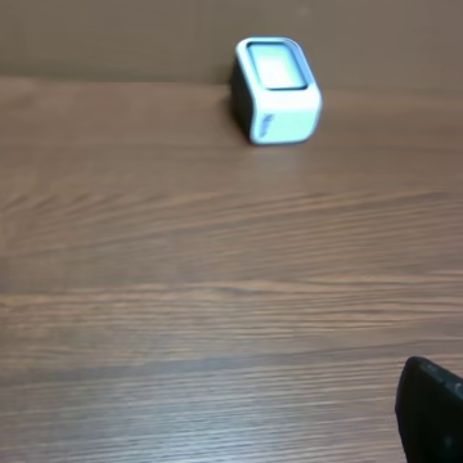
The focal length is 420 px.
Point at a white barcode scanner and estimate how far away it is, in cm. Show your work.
Position in the image: (274, 88)
Endpoints: (275, 37), (275, 143)
Size in the image = 143 - 37 = 106 px
Real size ≈ 13.9 cm
Distance = focal length · real size / size in the image = 420 · 13.9 / 106 = 55.1 cm
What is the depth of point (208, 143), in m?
0.52
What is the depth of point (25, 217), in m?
0.40
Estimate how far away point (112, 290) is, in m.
0.36
